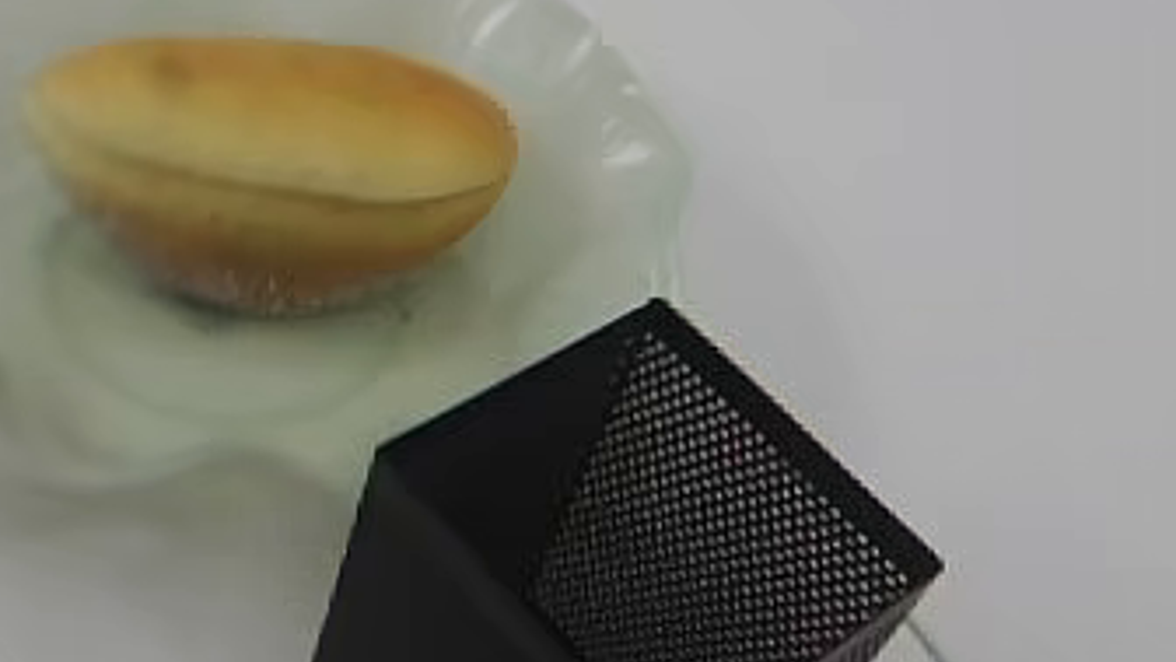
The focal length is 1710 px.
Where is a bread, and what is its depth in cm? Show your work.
Pixel: (274, 176)
Endpoints: (57, 176), (509, 176)
Span in the image = 509 - 57 = 452 px
Real span ~ 11.0 cm
Distance from the camera = focal length * real span / span in the image = 1710 * 11.0 / 452 = 41.6 cm
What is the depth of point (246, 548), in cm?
39.9
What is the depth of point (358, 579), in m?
0.315
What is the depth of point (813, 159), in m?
0.534
